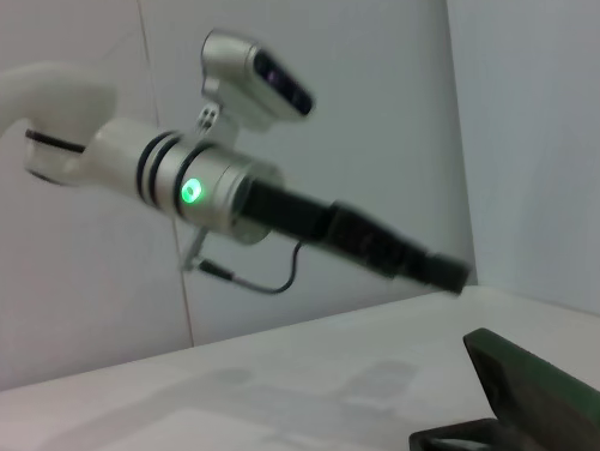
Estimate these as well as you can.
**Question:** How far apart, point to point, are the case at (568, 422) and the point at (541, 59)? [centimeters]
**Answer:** About 49.8 cm.

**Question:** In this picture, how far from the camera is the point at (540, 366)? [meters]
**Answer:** 0.391 m or so.

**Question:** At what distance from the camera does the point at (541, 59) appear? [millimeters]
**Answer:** I'd say 762 mm.

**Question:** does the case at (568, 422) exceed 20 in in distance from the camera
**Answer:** No.

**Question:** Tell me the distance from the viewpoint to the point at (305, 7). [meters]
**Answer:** It's roughly 0.867 m from the lens.

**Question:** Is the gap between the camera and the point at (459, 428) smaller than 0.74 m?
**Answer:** Yes.

